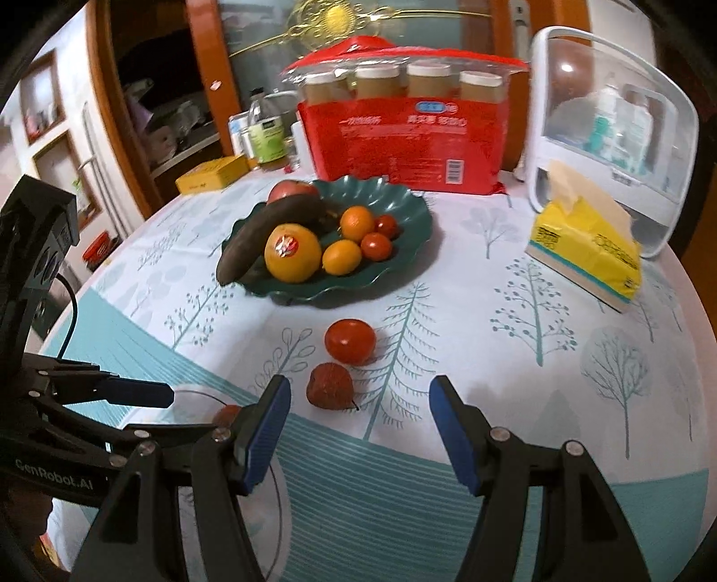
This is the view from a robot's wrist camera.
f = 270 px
Width of the red tomato near (349, 340) please. Report lengths in centimeters. No need to be exact. Number only.

4

Estimate depth: the red tomato near (349, 340). Report lengths in centimeters. No need to be exact. Number only.

19

How far is it from the dark green scalloped plate near (382, 197) over to the red tomato near (349, 340) (centimeters)? No need to be exact. Number only.

23

What's the camera's distance to the dark green scalloped plate near (382, 197) (centimeters)? No need to be exact. Number only.

34

